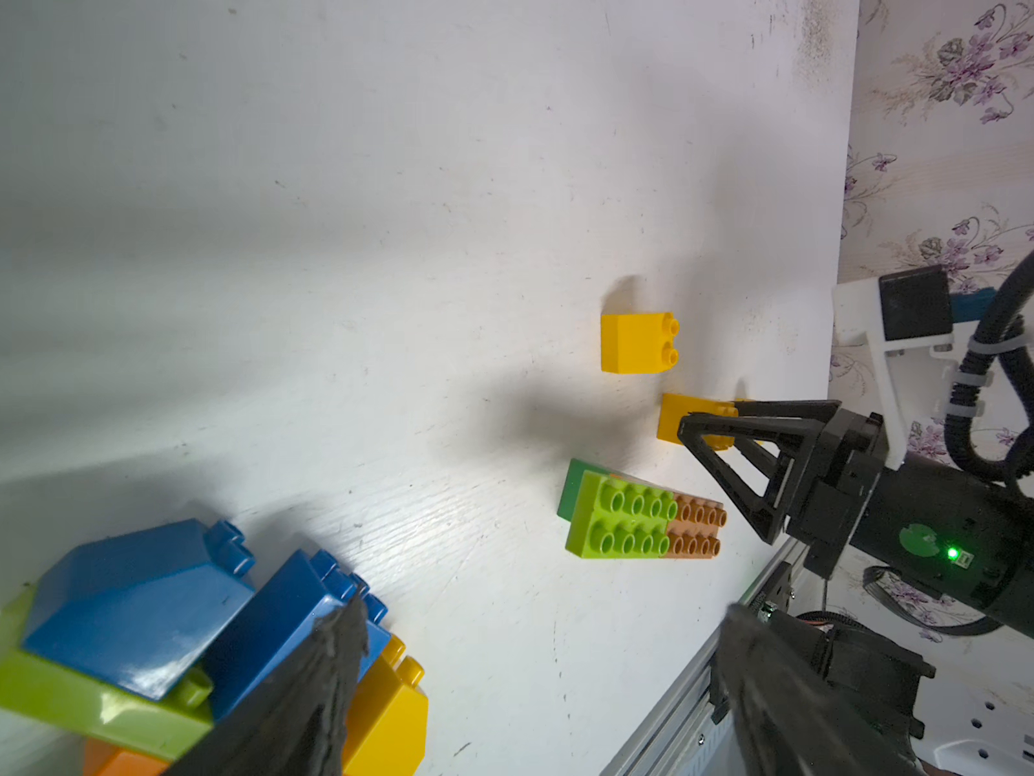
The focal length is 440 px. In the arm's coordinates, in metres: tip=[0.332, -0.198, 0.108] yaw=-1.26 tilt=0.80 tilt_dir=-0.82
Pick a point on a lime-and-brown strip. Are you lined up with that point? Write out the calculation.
Lime-and-brown strip: at (641, 522)
Going straight down, the gripper lands at: (364, 492)
Offset right in the image ~ 0.102 m
Offset up in the image ~ -0.025 m
Image right, in the arm's axes = (cos(yaw), sin(yaw)) = (cos(-1.26), sin(-1.26)) = (0.306, -0.952)
Image up, in the arm's axes = (-sin(yaw), cos(yaw)) = (0.952, 0.306)
Move = offset right * image right + offset up * image up = 0.102 * (0.306, -0.952) + (-0.025) * (0.952, 0.306) = (0.007, -0.105) m
Target = tip + move = (0.332, -0.198) + (0.007, -0.105) = (0.339, -0.303) m
Length of the move = sqrt(0.007**2 + (-0.105)**2) = 0.105 m
Lined up (within 0.02 m)? 0.105 >= 0.02, so no
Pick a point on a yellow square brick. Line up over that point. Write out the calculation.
Yellow square brick: at (677, 409)
Going straight down, the gripper lands at: (364, 492)
Offset right in the image ~ 0.212 m
Offset up in the image ~ -0.001 m
Image right, in the arm's axes = (cos(yaw), sin(yaw)) = (cos(-1.26), sin(-1.26)) = (0.306, -0.952)
Image up, in the arm's axes = (-sin(yaw), cos(yaw)) = (0.952, 0.306)
Move = offset right * image right + offset up * image up = 0.212 * (0.306, -0.952) + (-0.001) * (0.952, 0.306) = (0.064, -0.202) m
Target = tip + move = (0.332, -0.198) + (0.064, -0.202) = (0.396, -0.400) m
Length of the move = sqrt(0.064**2 + (-0.202)**2) = 0.212 m
Lined up before moving (within 0.02 m)? 0.212 >= 0.02, so no
